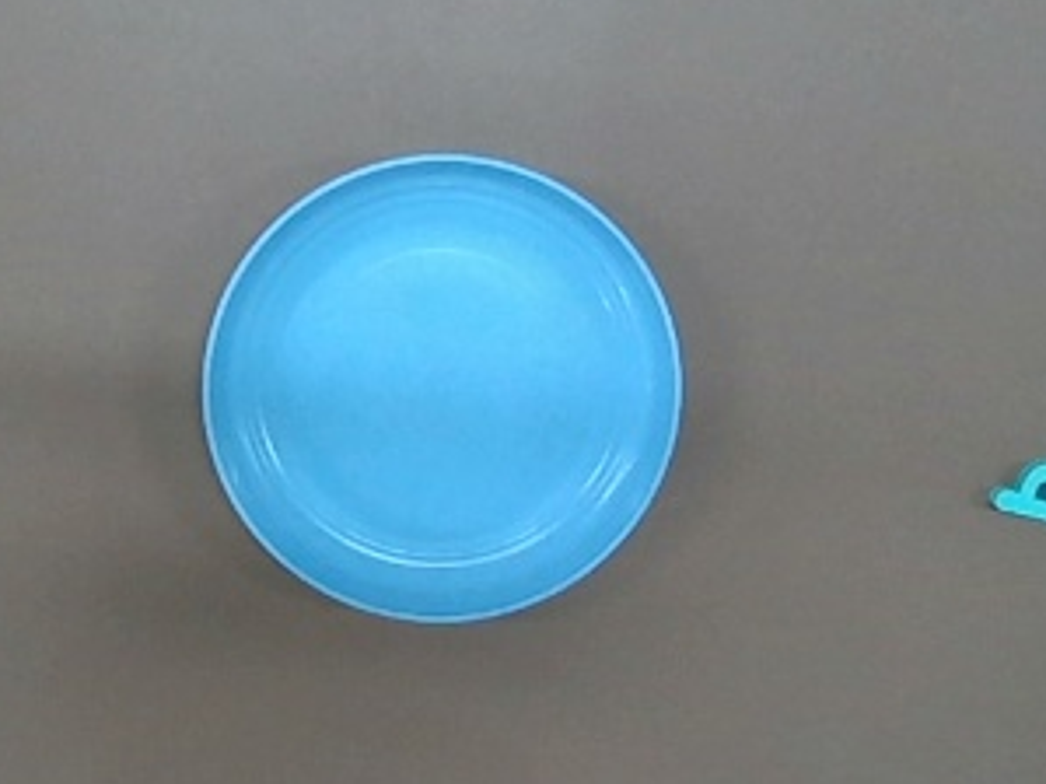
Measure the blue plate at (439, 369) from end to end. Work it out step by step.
Physical span ≈ 19.6 cm
Opposite edges: (275, 555), (609, 221)
Apparent span = sqrt((609 - 275)^2 + (555 - 221)^2) = 472 px
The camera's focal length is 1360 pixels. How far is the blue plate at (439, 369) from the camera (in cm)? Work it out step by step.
Distance = focal length * physical span / apparent span = 1360 * 19.6 / 472 = 56.5 cm
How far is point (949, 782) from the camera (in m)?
0.618
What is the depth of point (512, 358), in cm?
57.2
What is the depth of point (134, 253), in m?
0.570
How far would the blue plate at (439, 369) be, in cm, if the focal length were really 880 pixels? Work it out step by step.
Distance = focal length * physical span / apparent span = 880 * 19.6 / 472 = 36.5 cm
